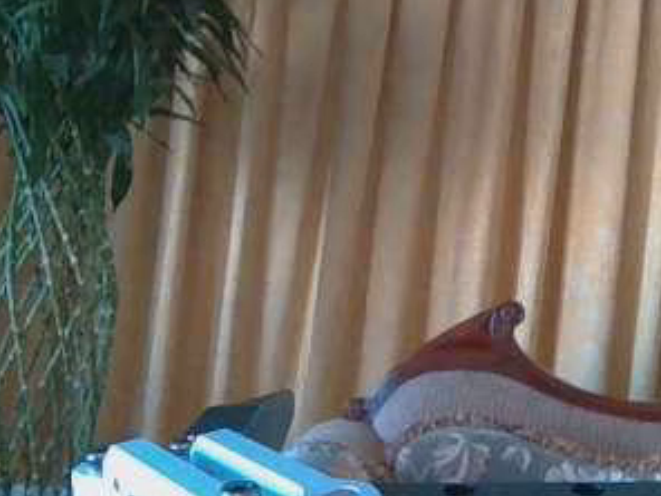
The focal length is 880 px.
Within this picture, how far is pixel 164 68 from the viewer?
84.36 inches

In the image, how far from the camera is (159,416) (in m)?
2.70

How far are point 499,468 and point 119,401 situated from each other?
1.42m

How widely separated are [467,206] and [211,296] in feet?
2.66

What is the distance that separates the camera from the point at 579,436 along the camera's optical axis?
180.0 cm

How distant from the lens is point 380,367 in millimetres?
2582

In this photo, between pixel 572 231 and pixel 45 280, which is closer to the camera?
pixel 45 280

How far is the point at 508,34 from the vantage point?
8.101 ft

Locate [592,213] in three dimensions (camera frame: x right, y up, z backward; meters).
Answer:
(0.737, 0.096, -2.403)

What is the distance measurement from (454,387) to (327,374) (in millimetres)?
787

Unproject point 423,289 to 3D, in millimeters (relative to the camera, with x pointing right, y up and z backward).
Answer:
(272, -119, -2557)

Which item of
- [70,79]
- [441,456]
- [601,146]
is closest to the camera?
[441,456]

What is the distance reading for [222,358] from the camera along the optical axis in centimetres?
266.7

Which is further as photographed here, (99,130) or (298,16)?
(298,16)

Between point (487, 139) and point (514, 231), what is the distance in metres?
0.27

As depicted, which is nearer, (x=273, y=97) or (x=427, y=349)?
(x=427, y=349)

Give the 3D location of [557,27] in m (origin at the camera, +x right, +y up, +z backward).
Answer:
(0.645, 0.628, -2.426)

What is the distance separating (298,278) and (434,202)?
1.517ft

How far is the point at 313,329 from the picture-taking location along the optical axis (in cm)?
264.0

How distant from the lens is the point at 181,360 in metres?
2.71

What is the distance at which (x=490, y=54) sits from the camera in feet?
8.15

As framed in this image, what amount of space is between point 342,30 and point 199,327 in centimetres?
97.7

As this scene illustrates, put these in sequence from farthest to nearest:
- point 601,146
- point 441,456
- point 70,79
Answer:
point 601,146 > point 70,79 > point 441,456
